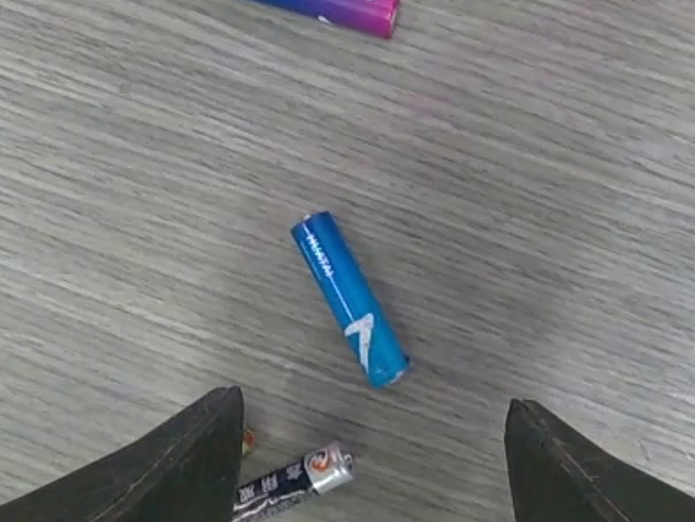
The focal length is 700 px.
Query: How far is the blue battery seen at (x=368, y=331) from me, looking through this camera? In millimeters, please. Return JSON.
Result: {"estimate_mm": 158}
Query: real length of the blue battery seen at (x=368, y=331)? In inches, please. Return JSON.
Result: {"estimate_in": 1.7}
